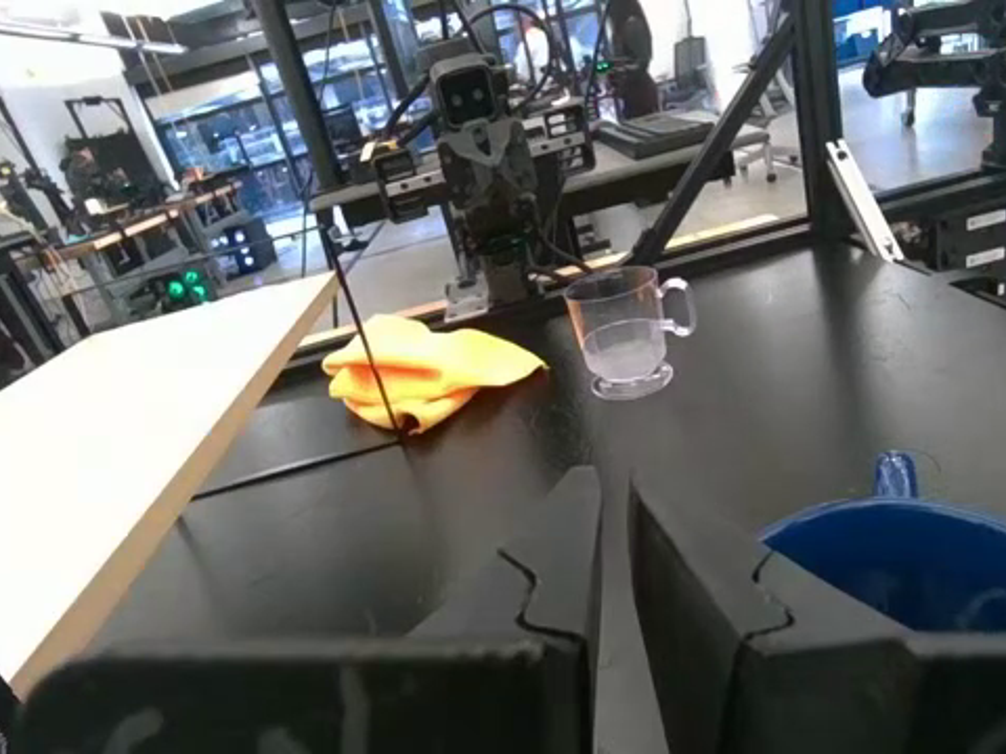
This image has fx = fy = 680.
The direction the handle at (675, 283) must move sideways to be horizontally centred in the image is left.
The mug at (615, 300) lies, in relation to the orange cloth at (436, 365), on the right side of it in the image.
